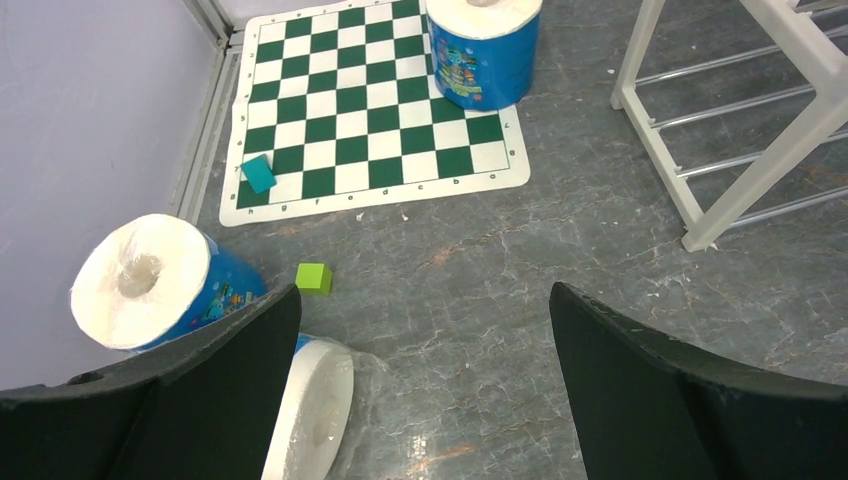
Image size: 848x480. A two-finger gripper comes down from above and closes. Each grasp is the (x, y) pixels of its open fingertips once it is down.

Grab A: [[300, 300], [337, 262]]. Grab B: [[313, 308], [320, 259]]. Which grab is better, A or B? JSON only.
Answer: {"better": "B", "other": "blocked"}

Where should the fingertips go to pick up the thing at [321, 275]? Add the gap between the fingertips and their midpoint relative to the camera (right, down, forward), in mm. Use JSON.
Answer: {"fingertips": [[315, 307], [322, 259]], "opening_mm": 48, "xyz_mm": [-107, 39, 412]}

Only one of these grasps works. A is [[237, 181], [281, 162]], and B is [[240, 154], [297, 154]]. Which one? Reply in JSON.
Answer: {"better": "A", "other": "slips"}

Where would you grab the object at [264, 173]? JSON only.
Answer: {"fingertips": [[241, 184], [279, 164]]}

